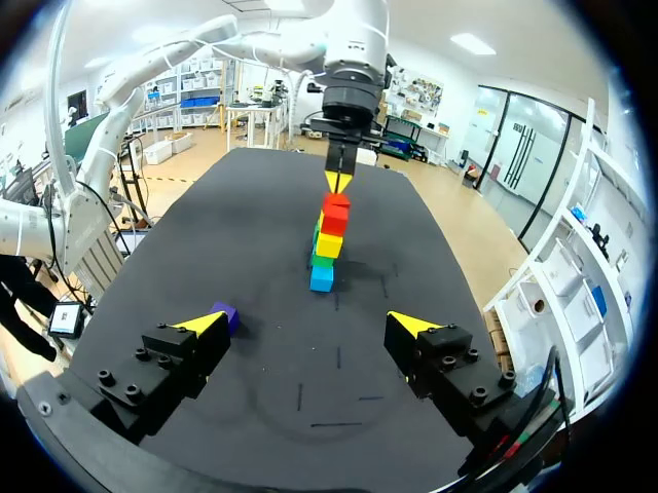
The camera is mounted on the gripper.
### Taking depth into account, what's the distance between pixel (326, 381) and pixel (232, 372)? Use mm. Roughly is fine.
The distance is about 112 mm.

### is pixel (307, 362) nearer to camera compared to pixel (344, 313)
Yes.

### I wonder if pixel (396, 327) is further away from the camera than pixel (326, 381).
No.

